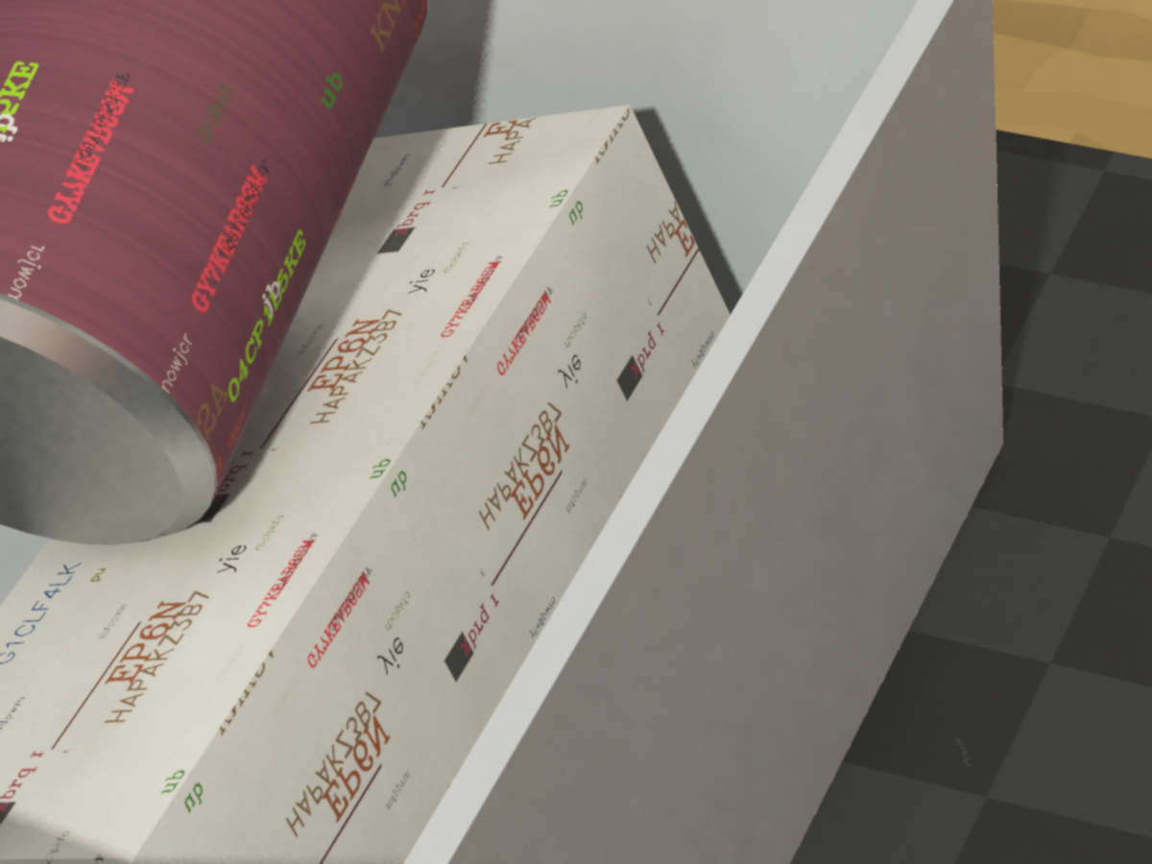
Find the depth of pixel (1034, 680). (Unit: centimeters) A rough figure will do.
76
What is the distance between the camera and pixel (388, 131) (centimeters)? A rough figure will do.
81
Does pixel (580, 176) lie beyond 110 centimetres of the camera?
no
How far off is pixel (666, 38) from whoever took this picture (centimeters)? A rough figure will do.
77
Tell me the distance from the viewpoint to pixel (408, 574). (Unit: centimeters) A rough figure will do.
68
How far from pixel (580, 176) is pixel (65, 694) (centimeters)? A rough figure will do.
14
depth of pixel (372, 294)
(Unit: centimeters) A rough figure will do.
73
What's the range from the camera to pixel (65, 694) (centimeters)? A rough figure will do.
67
